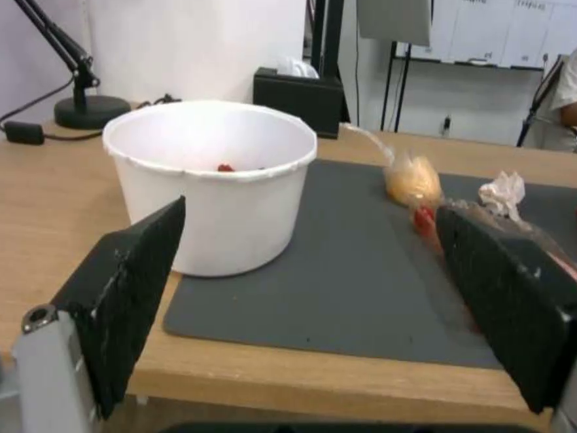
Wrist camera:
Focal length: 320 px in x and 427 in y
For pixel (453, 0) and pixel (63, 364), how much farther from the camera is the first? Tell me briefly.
Estimated 263.9 cm.
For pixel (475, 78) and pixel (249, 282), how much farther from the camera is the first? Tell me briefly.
Estimated 268.8 cm.
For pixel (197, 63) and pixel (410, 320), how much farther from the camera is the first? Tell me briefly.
Estimated 51.5 cm.
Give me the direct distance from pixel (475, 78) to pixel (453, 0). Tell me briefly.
Just about 62.6 cm.
